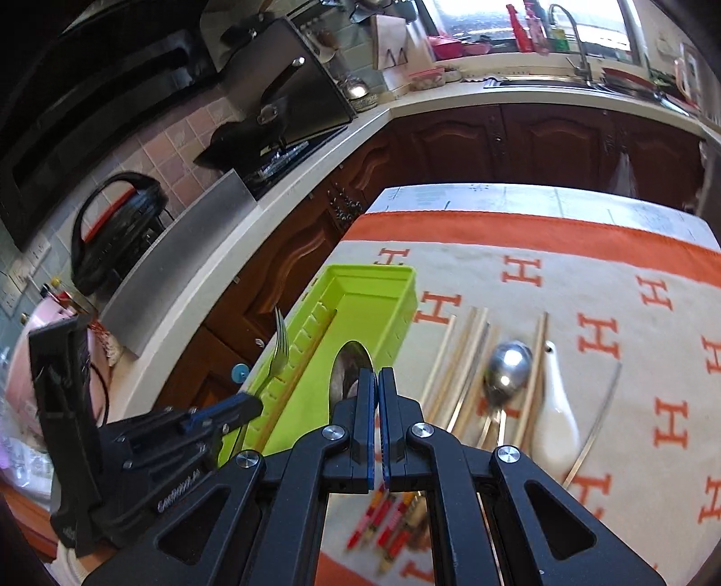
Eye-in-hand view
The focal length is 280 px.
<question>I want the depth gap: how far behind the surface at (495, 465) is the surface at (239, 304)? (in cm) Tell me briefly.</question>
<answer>About 37.4 cm.</answer>
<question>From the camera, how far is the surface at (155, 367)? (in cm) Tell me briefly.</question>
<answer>Somewhere near 29.5 cm.</answer>
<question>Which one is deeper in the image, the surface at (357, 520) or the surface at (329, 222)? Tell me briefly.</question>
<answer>That's the surface at (329, 222).</answer>
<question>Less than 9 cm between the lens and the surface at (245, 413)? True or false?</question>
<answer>false</answer>
